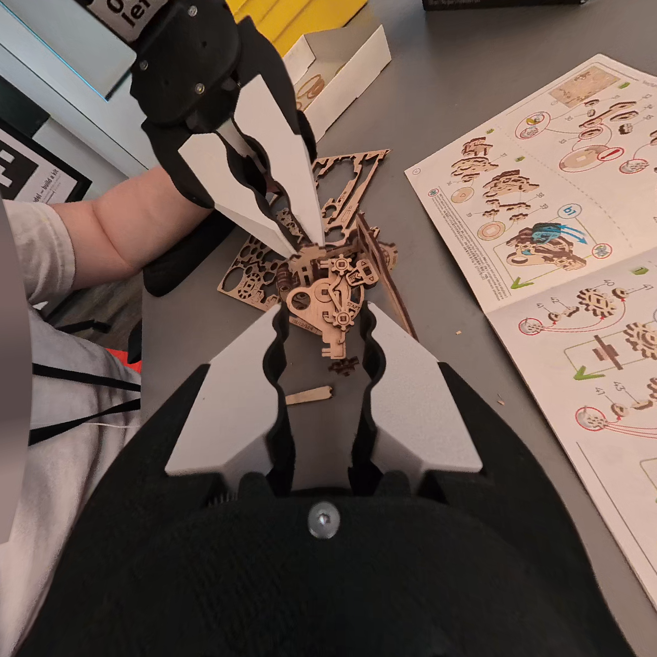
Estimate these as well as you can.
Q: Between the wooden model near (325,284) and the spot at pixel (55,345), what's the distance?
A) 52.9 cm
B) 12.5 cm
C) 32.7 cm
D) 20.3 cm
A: C
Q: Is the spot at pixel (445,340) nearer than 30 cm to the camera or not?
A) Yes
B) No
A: A
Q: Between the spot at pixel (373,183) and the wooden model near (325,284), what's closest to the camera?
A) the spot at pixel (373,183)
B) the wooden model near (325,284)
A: B
